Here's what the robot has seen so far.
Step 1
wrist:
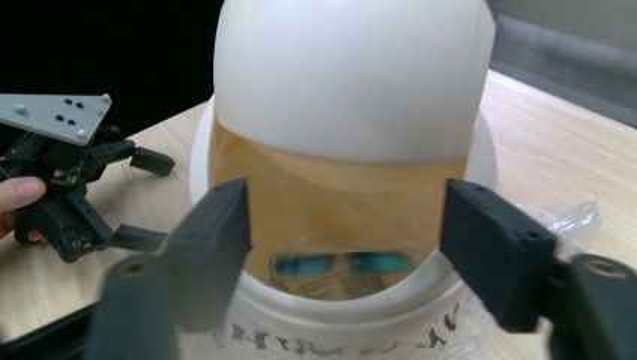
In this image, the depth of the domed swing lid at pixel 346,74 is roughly 79 millimetres.
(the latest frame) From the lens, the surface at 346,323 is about 104 millimetres away.
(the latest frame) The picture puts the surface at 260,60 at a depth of 85 millimetres.
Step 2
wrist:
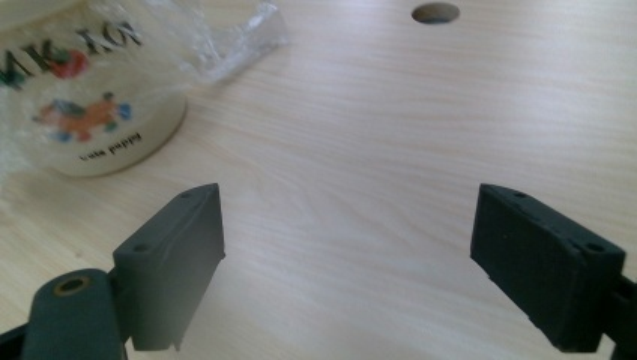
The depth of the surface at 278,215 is 219 millimetres.
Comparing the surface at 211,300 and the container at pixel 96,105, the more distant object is the container at pixel 96,105.
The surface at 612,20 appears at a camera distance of 297 millimetres.
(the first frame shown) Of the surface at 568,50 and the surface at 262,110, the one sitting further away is the surface at 568,50.
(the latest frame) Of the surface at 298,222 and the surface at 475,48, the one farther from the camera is the surface at 475,48.
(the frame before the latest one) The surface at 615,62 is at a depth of 1551 millimetres.
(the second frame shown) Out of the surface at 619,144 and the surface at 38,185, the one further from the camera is the surface at 38,185.
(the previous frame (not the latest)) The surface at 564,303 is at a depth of 63 millimetres.
